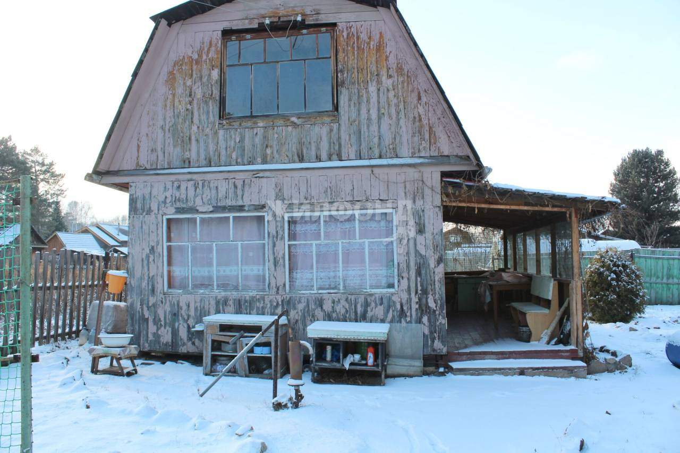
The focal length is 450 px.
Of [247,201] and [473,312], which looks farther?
[473,312]

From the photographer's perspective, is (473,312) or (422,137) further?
(473,312)

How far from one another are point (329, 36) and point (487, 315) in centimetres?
736

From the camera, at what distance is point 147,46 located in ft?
24.2

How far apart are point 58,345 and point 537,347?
27.4 ft

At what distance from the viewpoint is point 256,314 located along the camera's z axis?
7203 millimetres

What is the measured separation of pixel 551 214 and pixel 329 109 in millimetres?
4494

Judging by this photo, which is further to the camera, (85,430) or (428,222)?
(428,222)

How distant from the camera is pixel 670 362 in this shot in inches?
296

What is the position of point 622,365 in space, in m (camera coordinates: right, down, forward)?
(4.38, 2.15, 7.02)

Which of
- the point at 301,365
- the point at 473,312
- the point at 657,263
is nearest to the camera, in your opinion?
the point at 301,365

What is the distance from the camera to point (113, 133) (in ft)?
24.6

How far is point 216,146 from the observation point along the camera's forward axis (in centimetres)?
743

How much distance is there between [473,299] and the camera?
1212 centimetres

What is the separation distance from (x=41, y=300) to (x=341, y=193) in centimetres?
585

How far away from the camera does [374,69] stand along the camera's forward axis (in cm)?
721

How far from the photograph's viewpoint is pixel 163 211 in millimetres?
7496

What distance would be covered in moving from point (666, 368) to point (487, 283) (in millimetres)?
3228

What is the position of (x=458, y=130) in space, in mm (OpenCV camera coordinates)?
(1806, -1469, 6922)

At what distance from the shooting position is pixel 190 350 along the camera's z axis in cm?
732

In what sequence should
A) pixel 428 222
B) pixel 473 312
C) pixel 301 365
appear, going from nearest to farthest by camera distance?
pixel 301 365, pixel 428 222, pixel 473 312

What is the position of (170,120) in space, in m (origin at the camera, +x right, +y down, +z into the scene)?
(-2.84, -1.78, 7.59)

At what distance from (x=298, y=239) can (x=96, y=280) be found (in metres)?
5.03
